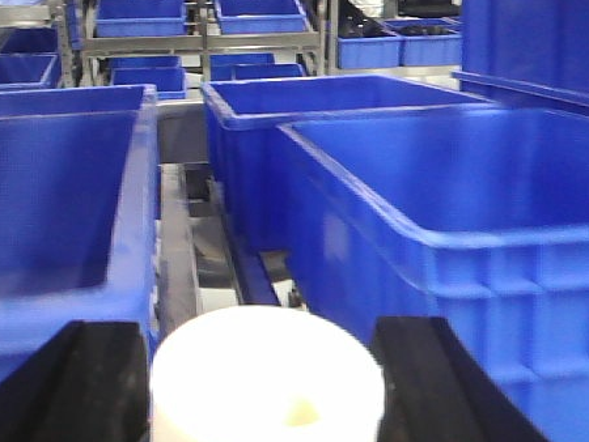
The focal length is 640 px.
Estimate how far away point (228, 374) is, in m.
0.099
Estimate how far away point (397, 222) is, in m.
0.361
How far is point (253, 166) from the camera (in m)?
0.740
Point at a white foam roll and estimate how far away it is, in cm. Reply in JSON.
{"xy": [267, 394], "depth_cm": 9.6}
